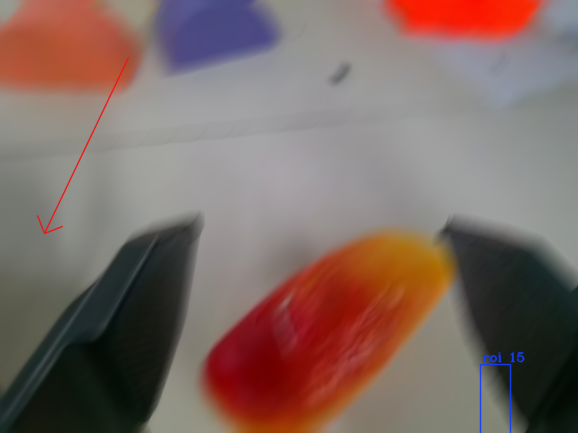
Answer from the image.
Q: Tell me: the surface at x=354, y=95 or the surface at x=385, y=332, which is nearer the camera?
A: Looks like the surface at x=385, y=332.
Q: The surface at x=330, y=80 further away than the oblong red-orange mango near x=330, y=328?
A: yes
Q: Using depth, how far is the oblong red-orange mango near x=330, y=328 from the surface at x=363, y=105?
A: My estimate is 199 millimetres.
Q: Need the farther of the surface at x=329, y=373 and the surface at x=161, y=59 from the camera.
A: The farther one is the surface at x=161, y=59.
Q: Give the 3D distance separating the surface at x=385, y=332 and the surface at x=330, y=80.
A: About 220 millimetres apart.
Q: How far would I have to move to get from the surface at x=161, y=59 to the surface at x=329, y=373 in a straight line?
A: It comes to 267 millimetres.
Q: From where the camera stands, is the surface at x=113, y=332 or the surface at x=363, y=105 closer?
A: Should be the surface at x=113, y=332.
